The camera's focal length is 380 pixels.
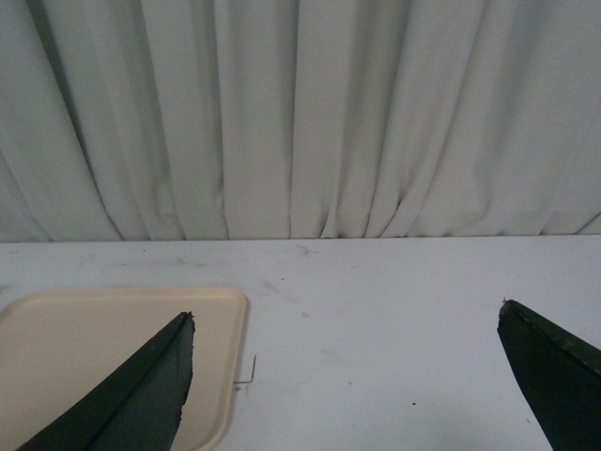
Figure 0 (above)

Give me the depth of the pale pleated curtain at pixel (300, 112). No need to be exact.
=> 48cm
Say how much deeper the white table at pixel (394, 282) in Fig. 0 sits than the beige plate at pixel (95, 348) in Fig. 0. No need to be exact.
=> 10cm
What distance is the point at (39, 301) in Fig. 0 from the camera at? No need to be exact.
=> 50cm
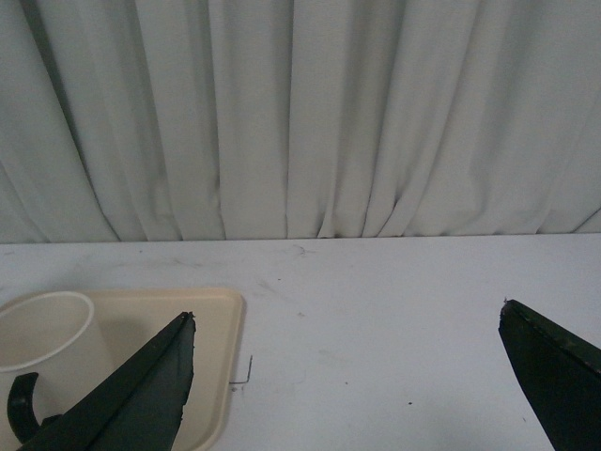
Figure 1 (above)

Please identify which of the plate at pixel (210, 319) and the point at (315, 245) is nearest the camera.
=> The plate at pixel (210, 319)
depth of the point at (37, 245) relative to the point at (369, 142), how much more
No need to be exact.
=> 9cm
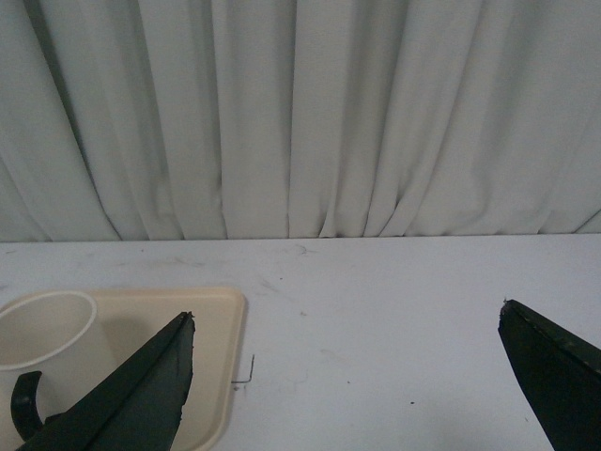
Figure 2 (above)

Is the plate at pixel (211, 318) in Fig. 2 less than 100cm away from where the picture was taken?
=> Yes
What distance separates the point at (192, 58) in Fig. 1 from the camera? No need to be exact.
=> 45cm
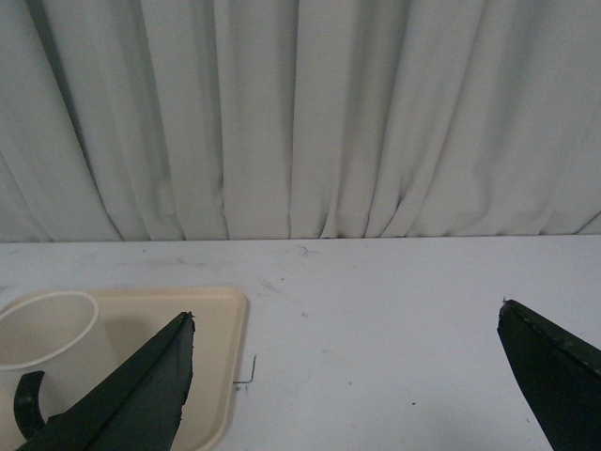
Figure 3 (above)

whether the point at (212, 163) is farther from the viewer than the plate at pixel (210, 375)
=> Yes
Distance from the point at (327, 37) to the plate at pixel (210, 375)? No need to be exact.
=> 40cm
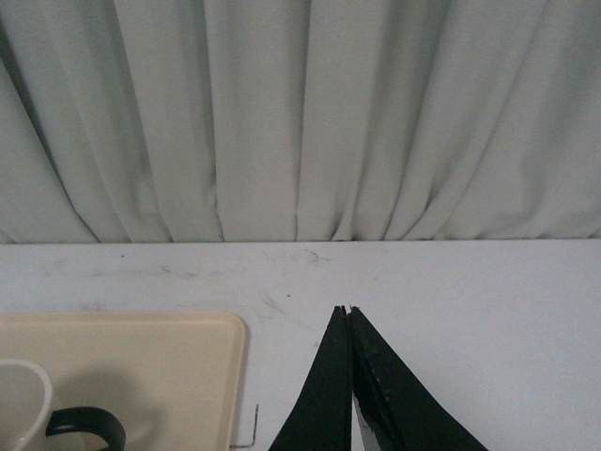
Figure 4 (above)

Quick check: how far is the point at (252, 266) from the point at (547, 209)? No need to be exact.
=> 40cm
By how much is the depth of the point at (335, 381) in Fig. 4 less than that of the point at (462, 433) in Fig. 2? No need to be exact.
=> 27cm
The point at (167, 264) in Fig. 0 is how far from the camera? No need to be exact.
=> 57cm
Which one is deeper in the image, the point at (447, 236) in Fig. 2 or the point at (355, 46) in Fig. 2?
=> The point at (447, 236) in Fig. 2
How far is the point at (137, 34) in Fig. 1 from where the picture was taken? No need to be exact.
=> 44cm
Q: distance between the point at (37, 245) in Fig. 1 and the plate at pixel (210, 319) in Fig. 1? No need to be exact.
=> 37cm
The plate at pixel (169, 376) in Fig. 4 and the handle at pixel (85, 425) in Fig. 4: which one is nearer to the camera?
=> The handle
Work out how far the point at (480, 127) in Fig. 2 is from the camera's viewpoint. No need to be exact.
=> 51cm
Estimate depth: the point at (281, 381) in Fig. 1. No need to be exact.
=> 39cm
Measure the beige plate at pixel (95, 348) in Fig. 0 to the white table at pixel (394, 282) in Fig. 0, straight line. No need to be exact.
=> 39cm
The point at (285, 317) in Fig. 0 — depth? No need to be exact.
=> 47cm
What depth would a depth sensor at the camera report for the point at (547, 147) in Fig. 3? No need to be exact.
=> 52cm
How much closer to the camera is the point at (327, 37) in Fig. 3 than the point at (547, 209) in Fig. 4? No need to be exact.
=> 7cm
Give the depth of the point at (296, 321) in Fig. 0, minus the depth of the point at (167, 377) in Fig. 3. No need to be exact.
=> 38cm
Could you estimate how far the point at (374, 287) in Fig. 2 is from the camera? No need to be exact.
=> 52cm
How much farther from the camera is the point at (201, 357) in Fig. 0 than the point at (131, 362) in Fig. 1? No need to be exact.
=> 34cm
